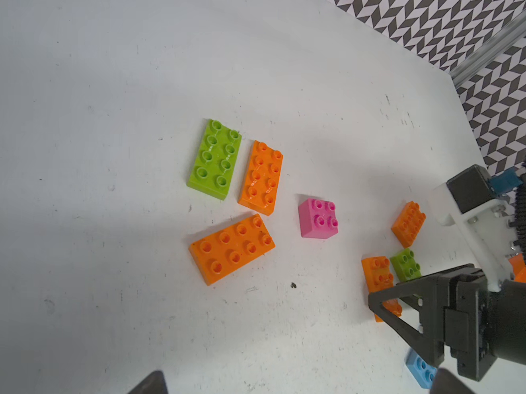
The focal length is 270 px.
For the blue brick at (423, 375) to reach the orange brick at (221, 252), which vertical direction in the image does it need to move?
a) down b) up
b
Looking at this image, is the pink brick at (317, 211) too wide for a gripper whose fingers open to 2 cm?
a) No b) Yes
b
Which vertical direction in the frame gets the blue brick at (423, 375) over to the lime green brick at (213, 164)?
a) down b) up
b
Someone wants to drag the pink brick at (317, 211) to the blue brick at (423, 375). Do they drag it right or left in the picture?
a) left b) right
b
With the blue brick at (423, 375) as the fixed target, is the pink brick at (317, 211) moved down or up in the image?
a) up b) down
b
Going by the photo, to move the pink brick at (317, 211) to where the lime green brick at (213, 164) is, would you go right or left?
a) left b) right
a
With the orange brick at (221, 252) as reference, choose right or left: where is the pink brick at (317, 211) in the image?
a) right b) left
a
